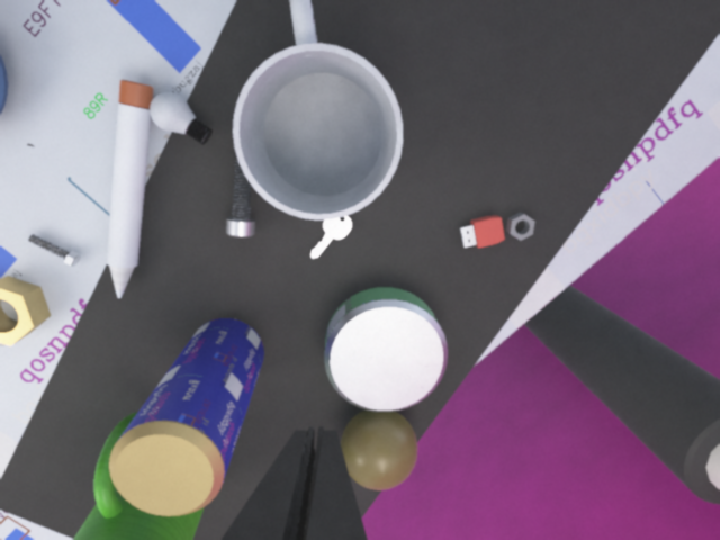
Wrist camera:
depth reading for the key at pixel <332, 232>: 31.8 cm.
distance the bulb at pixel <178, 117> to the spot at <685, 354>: 62.8 cm.
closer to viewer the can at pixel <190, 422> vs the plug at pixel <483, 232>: The can.
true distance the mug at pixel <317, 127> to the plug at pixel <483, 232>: 13.1 cm.
